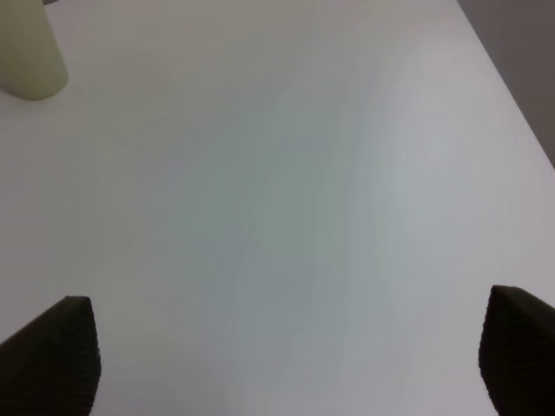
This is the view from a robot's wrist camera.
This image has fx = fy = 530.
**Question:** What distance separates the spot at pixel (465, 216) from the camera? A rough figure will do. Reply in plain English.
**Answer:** Roughly 0.43m.

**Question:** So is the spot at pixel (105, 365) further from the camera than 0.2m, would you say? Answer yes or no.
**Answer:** Yes.

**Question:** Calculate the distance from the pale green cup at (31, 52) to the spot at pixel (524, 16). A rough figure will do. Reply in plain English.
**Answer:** My estimate is 0.70m.

